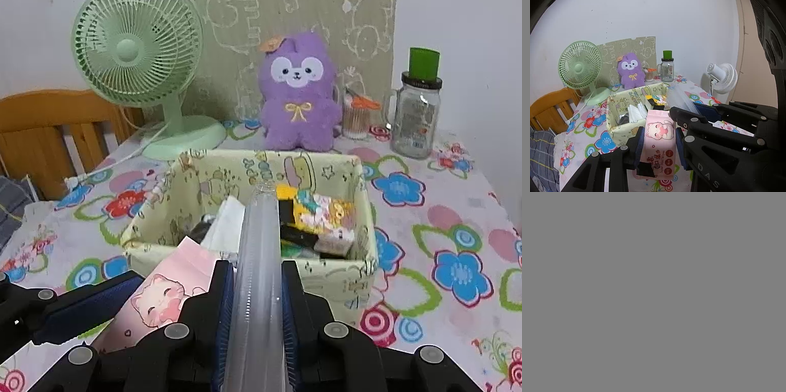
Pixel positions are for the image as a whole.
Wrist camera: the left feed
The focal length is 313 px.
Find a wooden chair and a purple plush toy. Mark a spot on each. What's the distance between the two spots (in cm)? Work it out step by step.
Wooden chair: at (38, 134), depth ~ 77.0 cm
Purple plush toy: at (297, 93), depth ~ 49.8 cm
Offset across the image ~ 72.2 cm
Depth offset = 77.0 - 49.8 = 27.2 cm
Distance = sqrt(offset across the image**2 + depth offset**2) = sqrt(72.2**2 + 27.2**2) = 77.2 cm
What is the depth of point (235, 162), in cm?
33.2
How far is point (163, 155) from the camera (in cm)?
54.5
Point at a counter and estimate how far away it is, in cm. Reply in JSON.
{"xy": [449, 315], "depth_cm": 24.5}
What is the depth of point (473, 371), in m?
0.19
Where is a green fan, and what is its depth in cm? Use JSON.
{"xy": [136, 46], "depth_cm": 38.8}
